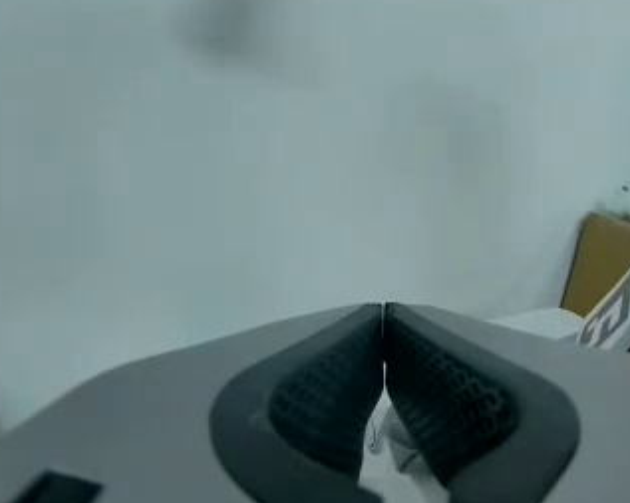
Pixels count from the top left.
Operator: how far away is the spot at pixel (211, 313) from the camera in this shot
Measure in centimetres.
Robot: around 41.8 cm
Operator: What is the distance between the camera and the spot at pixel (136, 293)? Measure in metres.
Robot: around 0.387 m
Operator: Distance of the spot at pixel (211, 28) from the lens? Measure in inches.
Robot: around 11.2 in
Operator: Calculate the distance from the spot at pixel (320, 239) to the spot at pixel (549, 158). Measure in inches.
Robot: around 18.7 in
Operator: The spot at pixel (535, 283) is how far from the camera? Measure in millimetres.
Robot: around 571 mm
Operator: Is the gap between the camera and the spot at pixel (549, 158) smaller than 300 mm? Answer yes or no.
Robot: no
